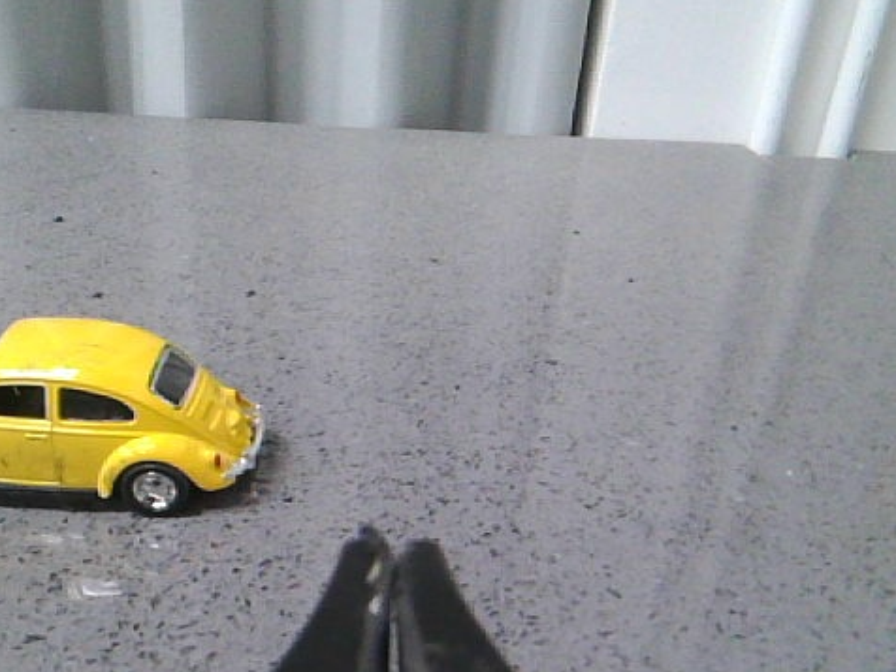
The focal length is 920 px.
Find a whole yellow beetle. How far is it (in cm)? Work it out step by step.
Position in the image: (55, 418)
Edges: (48, 488), (56, 319)
Span in pixels = sqrt((56 - 48)^2 + (488 - 319)^2) = 169 px
Actual span: about 4.6 cm
Distance from the camera = focal length * actual span / span in pixels = 920 * 4.6 / 169 = 25.0 cm
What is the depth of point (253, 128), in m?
0.609
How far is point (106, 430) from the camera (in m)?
0.236
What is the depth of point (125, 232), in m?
0.425
